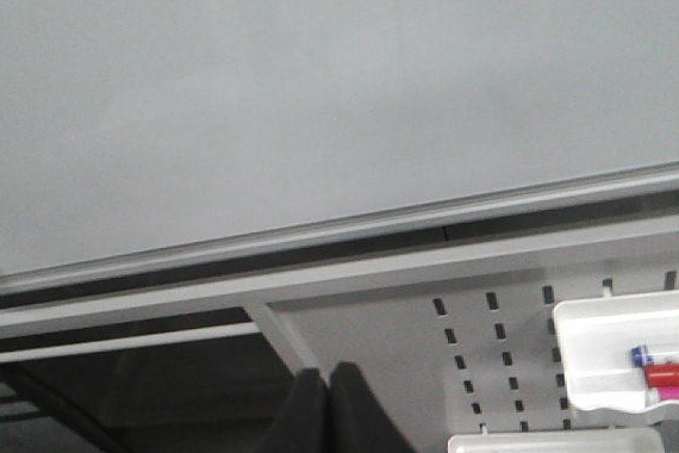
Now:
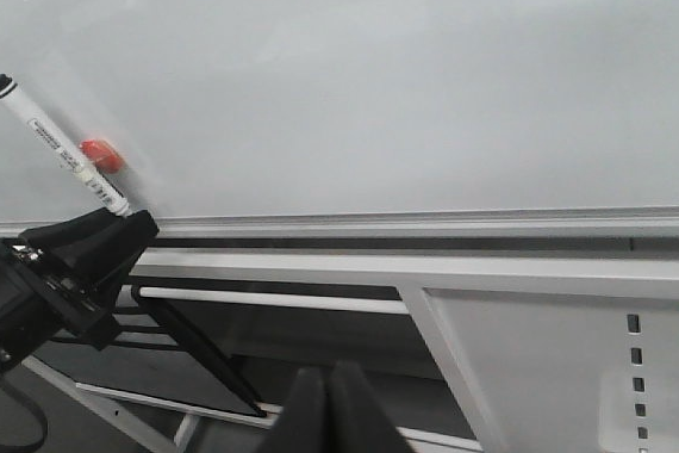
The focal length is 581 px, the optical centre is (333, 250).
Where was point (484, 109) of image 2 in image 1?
[279, 138]
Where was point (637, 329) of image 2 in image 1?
[444, 312]
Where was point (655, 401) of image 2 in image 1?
[477, 375]
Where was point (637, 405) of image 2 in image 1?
[465, 383]
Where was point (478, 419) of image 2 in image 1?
hidden
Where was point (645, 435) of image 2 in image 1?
[478, 410]
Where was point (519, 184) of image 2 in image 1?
[322, 198]
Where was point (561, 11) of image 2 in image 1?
[317, 57]
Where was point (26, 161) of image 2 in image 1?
out of view
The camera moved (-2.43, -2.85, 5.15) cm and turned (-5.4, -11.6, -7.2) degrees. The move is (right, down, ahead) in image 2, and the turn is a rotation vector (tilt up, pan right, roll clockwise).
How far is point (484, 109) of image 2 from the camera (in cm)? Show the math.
In image 1: (279, 138)
Lens distortion: small
With the camera's turn undone = (279, 138) rotated by (5.4, 11.6, 7.2) degrees = (415, 81)
Parallax in x = 415 - 484 = -69 px
Pixels from centre = 415 - 333 = 82 px
Depth = (focal length * move right - pixels from centre * move ahead) / parallax = (581 * (-2.43) - 82 * 5.15) / (-69) = (-1411.83 - 422.3) / (-69) = -1834.13 / (-69) = 26.6 cm
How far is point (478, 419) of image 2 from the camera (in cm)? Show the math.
In image 1: hidden, so can't triangulate
Depth by eye: about 56.0 cm
